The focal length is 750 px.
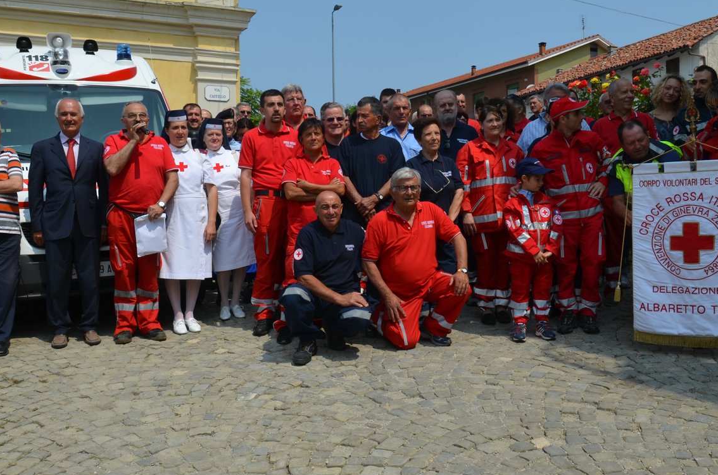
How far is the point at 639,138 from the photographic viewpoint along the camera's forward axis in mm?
6734

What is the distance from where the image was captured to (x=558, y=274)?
706 centimetres

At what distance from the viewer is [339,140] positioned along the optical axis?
745 centimetres

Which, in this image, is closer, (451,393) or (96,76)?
(451,393)

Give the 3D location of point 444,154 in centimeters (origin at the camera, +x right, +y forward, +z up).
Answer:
(89, 792, 87)

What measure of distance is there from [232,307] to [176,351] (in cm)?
138

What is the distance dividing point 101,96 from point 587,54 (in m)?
49.4

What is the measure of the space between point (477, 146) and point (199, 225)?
2838 millimetres

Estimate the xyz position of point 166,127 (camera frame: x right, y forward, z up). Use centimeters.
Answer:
(-193, 756, 110)

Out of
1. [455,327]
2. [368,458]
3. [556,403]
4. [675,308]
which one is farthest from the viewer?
[455,327]

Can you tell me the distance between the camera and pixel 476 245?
24.5 feet

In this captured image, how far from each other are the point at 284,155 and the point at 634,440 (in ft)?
14.0

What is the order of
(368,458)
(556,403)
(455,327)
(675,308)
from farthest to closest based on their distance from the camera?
(455,327)
(675,308)
(556,403)
(368,458)

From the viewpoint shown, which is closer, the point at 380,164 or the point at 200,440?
the point at 200,440

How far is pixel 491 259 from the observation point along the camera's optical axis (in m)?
7.47

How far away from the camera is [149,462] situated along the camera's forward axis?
4.35 metres

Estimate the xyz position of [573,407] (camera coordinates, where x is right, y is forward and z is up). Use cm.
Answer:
(143, 501, -113)

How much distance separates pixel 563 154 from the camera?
699 centimetres

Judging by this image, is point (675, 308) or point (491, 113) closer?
point (675, 308)

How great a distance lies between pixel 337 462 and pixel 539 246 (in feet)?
10.9

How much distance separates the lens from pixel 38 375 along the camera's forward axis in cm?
601

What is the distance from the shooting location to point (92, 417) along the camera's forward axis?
16.6 feet

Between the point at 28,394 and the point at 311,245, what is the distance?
2.48 meters
